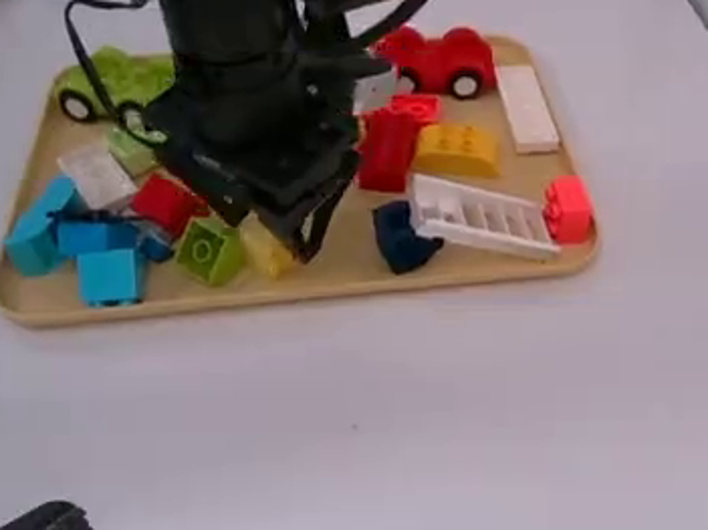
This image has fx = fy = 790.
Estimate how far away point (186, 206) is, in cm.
50.3
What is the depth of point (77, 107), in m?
0.58
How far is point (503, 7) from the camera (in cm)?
73.7
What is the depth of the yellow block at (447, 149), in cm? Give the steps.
Actual size ≈ 5.6 cm
Endpoints: (419, 147), (497, 153)
Size in the image = sqrt((497 - 419)^2 + (153 - 147)^2) = 78 px
Depth = focal length * actual size / size in the image = 790 * 5.6 / 78 = 56.7 cm
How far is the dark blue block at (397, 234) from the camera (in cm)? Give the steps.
Actual size ≈ 4.5 cm
Endpoints: (374, 210), (424, 263)
Size in the image = sqrt((424 - 374)^2 + (263 - 210)^2) = 73 px
Depth = focal length * actual size / size in the image = 790 * 4.5 / 73 = 48.7 cm
